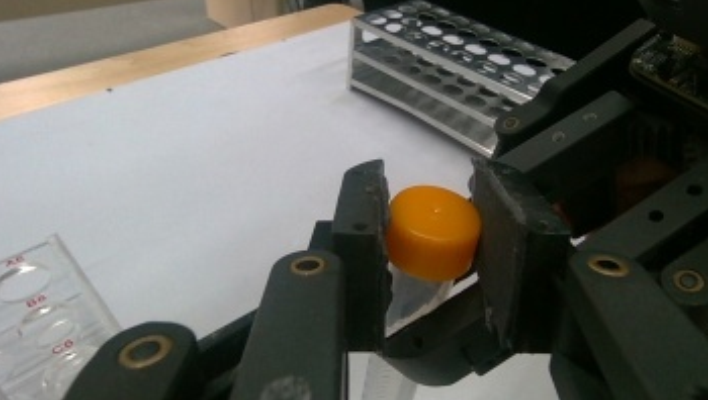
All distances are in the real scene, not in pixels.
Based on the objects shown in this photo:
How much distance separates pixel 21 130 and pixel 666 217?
16.39 inches

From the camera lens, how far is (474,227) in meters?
0.097

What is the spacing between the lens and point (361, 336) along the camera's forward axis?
83 millimetres

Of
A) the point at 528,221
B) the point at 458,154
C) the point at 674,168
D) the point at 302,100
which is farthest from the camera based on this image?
the point at 302,100

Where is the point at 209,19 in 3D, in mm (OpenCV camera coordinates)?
(-710, -896, 2198)

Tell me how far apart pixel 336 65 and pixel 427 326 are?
1.368 feet

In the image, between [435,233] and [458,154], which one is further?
[458,154]

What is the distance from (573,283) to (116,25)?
240.5cm

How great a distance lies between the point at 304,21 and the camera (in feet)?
2.028

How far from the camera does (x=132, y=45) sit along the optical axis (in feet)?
6.287

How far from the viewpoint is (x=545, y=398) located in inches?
8.68

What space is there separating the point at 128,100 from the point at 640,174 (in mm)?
398

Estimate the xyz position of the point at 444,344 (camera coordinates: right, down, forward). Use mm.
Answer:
(21, 34, 102)

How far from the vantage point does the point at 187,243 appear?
28.1 cm

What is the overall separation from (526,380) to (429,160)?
0.190 metres

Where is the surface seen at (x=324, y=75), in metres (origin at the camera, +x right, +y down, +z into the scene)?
(-0.030, -0.129, 0.457)

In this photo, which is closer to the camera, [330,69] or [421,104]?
[421,104]

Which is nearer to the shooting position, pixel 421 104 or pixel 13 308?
pixel 13 308

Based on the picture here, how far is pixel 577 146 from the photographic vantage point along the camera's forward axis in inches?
4.65

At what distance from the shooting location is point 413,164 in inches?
14.09

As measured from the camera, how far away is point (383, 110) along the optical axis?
16.41 inches

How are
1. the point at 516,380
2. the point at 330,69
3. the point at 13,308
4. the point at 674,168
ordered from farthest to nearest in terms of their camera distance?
the point at 330,69 > the point at 516,380 > the point at 13,308 > the point at 674,168

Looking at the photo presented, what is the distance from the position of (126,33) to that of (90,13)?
0.934 feet
